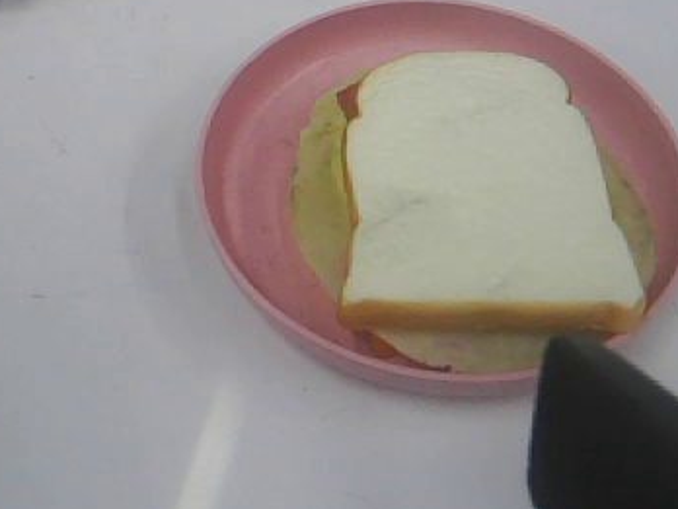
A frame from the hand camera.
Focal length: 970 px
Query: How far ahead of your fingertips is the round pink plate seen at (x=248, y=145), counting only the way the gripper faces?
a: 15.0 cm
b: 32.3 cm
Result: b: 32.3 cm
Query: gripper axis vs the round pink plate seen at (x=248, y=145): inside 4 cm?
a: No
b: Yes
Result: a: No
